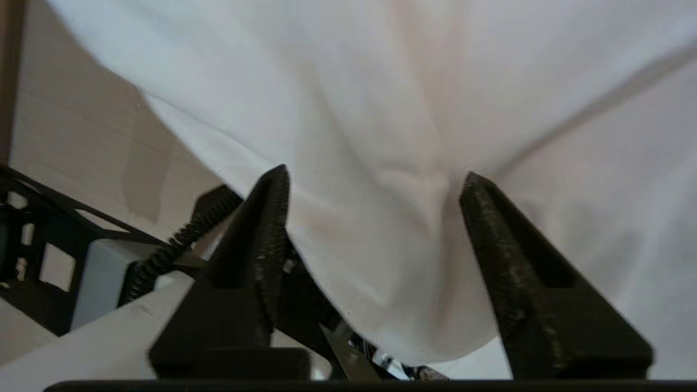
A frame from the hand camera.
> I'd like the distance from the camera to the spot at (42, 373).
Around 8.6 inches.
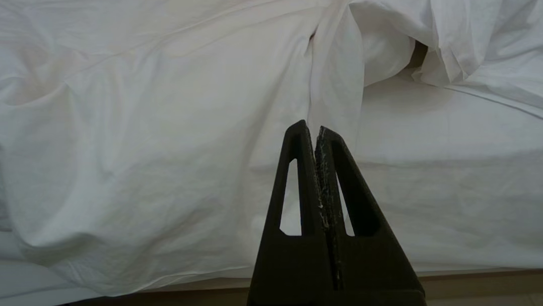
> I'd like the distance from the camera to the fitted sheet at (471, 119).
Around 11.7 inches.
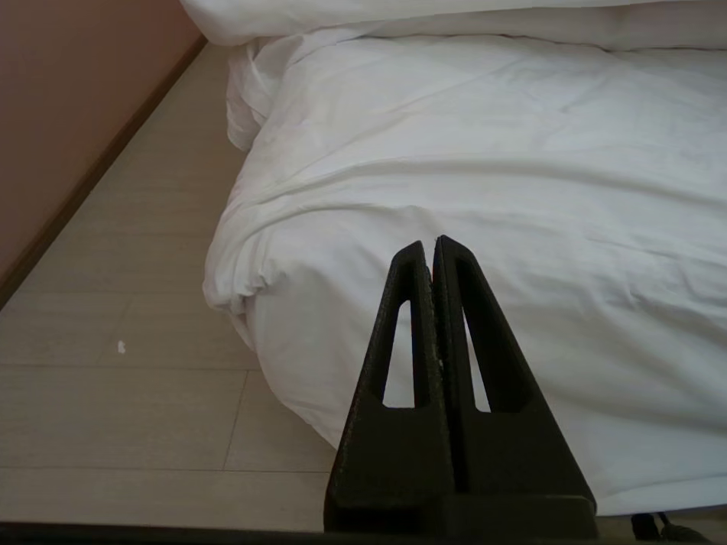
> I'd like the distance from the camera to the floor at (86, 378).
Around 38.7 inches.
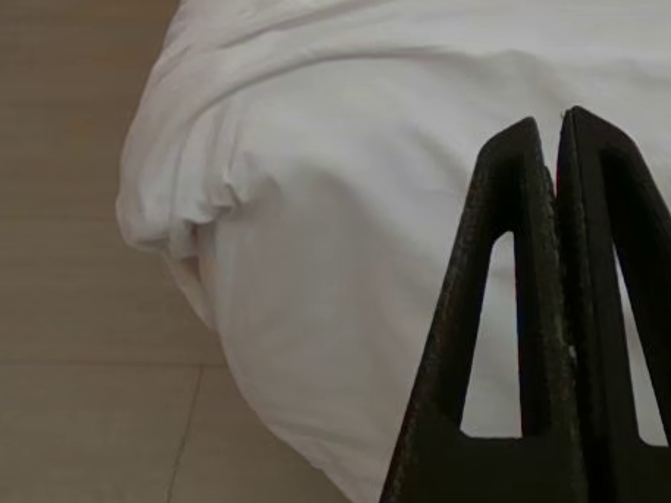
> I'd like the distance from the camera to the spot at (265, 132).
Around 15.2 inches.
